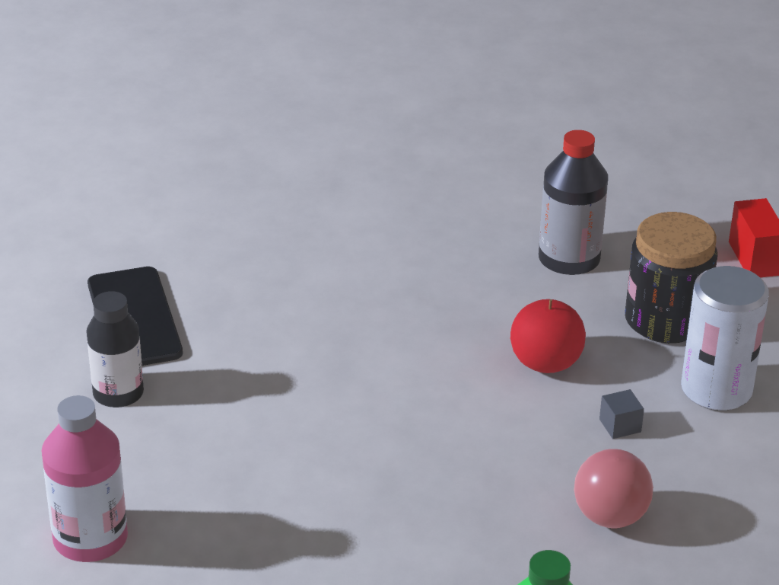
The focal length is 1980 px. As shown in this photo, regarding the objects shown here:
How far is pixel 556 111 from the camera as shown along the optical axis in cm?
221.1

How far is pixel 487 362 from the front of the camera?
1861mm

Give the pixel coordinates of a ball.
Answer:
[613,488]

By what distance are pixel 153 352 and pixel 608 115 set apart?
63.7 centimetres

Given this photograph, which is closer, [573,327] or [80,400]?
[80,400]

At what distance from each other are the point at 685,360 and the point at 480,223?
0.320 meters

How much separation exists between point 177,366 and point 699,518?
1.656ft

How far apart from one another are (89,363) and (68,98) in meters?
0.471

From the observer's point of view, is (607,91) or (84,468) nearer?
(84,468)

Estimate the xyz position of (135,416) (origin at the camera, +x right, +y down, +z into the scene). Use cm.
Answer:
(-23.1, 11.2, 179.3)

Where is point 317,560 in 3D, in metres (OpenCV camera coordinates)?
(-0.060, 0.223, 1.652)

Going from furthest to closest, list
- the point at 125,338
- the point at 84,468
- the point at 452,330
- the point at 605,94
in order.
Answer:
the point at 605,94 > the point at 452,330 > the point at 125,338 > the point at 84,468

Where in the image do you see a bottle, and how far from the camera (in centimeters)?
(84, 484), 159.4 centimeters

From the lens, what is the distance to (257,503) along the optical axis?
1706 millimetres

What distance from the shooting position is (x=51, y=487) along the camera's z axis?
1.609 meters

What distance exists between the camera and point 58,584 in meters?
1.626

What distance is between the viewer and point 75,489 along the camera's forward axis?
1597 millimetres

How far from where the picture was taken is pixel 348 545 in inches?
65.60

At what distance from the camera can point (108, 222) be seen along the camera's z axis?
203.1 centimetres
